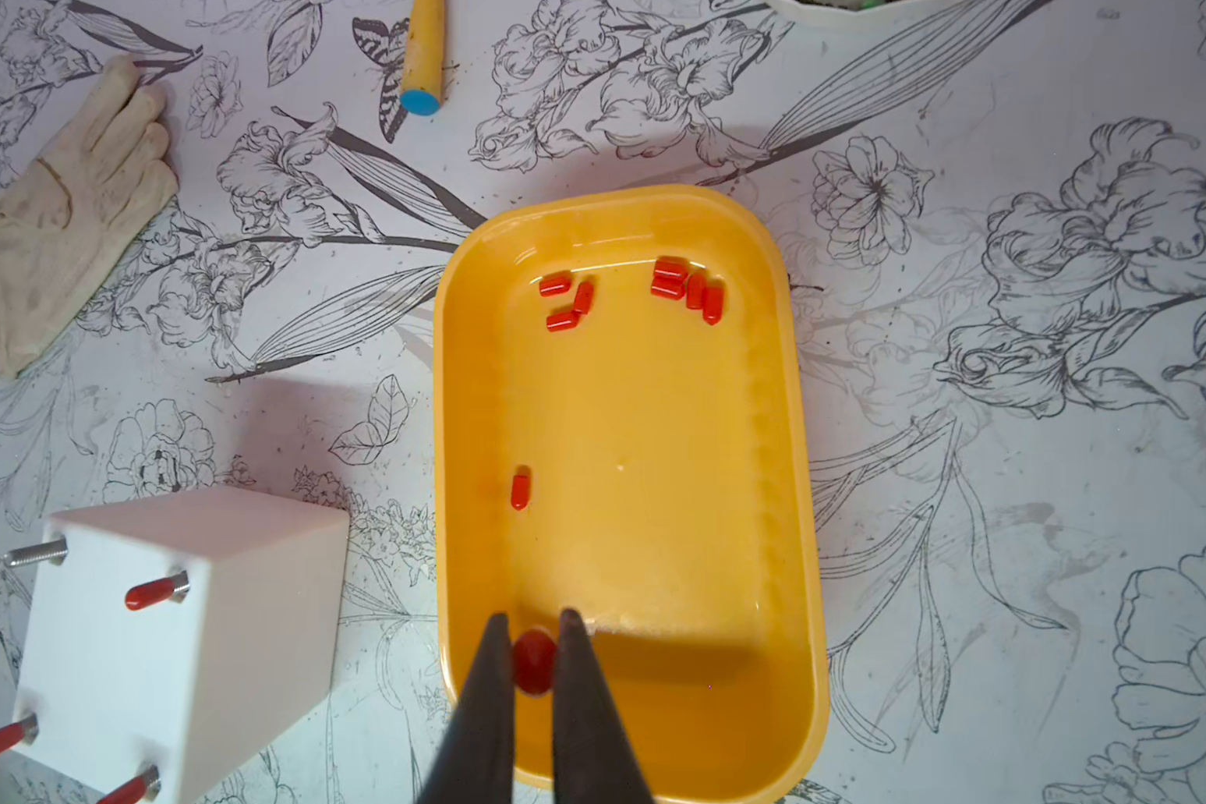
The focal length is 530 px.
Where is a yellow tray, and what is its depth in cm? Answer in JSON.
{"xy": [646, 412], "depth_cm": 29.3}
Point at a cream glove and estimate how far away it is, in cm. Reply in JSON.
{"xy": [64, 210], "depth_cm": 43.7}
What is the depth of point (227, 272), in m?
0.393
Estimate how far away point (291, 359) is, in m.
0.369
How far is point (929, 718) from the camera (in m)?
0.246
